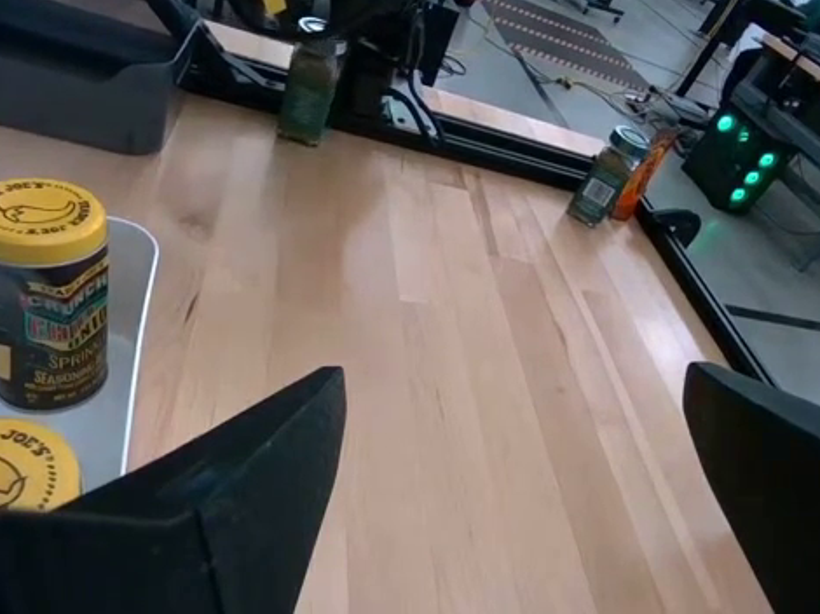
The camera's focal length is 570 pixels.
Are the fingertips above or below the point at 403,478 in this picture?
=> above
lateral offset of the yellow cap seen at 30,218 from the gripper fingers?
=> left: 181 millimeters
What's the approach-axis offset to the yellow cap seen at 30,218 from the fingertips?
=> about 128 millimeters
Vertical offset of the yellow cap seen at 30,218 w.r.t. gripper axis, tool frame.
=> up: 6 millimeters
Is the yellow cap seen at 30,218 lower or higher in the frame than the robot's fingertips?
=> higher
